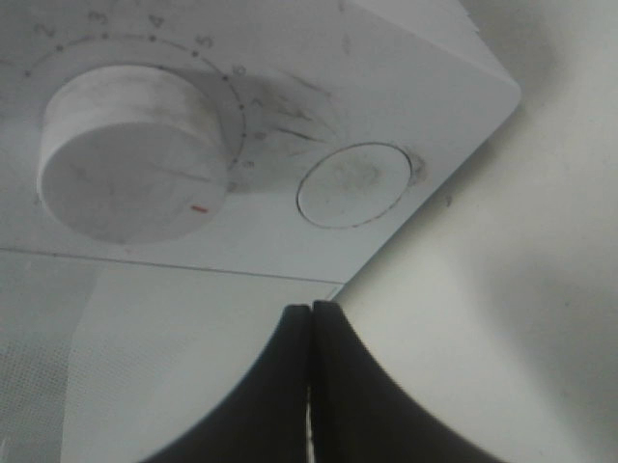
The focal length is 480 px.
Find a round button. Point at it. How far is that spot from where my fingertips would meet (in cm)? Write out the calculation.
Where the fingertips would meet: at (310, 340), depth ≈ 12.0 cm
Round button: at (354, 185), depth ≈ 14.4 cm
Forward = object depth - fingertip depth = 14.4 - 12.0 = 2.4 cm
Right of the fingertips ≈ 1.3 cm
Down from the fingertips ≈ -4.0 cm
Straight-line distance = sqrt(forward^2 + right^2 + down^2) = sqrt(2.4^2 + 1.3^2 + (-4.0)^2) = 4.8 cm
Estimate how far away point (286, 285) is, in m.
0.18
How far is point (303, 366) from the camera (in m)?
0.09
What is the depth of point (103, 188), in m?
0.10
